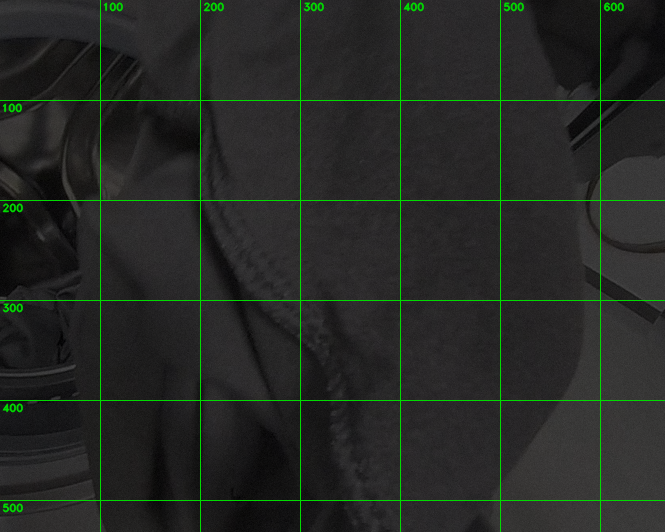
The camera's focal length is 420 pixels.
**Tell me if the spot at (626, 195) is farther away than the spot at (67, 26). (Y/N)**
Y.

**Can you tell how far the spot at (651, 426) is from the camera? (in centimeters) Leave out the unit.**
108.1

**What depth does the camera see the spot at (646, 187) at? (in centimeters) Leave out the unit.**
193.1

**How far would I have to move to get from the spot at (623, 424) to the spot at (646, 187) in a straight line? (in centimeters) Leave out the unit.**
155.7

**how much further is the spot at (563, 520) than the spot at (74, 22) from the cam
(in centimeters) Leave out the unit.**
54.2

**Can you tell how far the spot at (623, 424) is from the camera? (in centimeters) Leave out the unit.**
106.3

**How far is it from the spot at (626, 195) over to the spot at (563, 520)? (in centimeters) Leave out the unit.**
203.6

